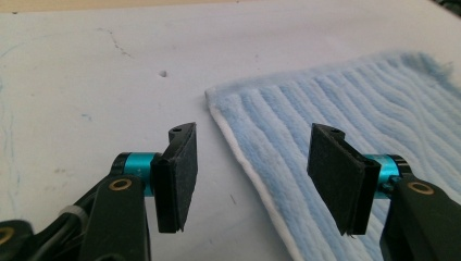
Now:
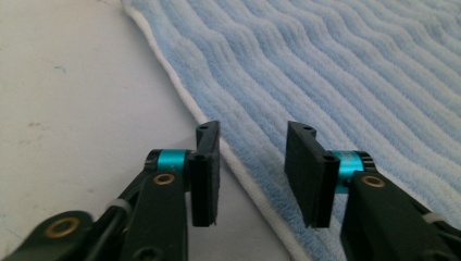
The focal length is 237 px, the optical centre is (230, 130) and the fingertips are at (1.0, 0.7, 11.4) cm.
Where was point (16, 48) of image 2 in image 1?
[47, 94]
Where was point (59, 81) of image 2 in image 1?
[84, 128]
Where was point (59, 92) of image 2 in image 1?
[84, 140]
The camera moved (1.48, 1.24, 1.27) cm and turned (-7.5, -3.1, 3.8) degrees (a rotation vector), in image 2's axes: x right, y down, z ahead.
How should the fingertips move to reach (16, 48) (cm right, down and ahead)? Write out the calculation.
Match in image 1: (47, 94)
Lens distortion: small
With the camera's turn undone = (47, 94) rotated by (7.5, 3.1, -3.8) degrees = (60, 75)
Parallax in x = 60 - 16 = 44 px
Pixels from centre = 60 - 230 = -170 px
Depth = (focal length * move right - pixels from centre * move ahead) / parallax = (237 * 1.48 - (-170) * 1.27) / 44 = (350.76 - (-215.9)) / 44 = 566.66 / 44 = 12.9 cm
Right of the camera ~ -11.8 cm
Down from the camera ~ -4.5 cm
From the fingertips = (right, down, depth) - fingertips = (-11.8, -4.5, 12.9) - (1.0, 0.7, 11.4) = (-12.8, -5.2, 1.5) cm
Between the fingers? no
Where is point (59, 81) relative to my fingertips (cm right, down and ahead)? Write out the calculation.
Match in image 1: (84, 128)
Lens distortion: small
With the camera's turn undone = (84, 128) rotated by (7.5, 3.1, -3.8) degrees = (99, 106)
Parallax in x = 99 - 59 = 40 px
Pixels from centre = 99 - 230 = -131 px
Depth = (focal length * move right - pixels from centre * move ahead) / parallax = (237 * 1.48 - (-131) * 1.27) / 40 = (350.76 - (-166.37)) / 40 = 517.13 / 40 = 12.9 cm
Right of the camera = (x - centre x) * depth / focal length = (59 - 230) * 12.9 / 237 = -9.3 cm
Down from the camera = (y - centre y) * depth / focal length = (81 - 130) * 12.9 / 237 = -2.7 cm
From the fingertips = (right, down, depth) - fingertips = (-9.3, -2.7, 12.9) - (1.0, 0.7, 11.4) = (-10.3, -3.4, 1.5) cm
Between the fingers? no
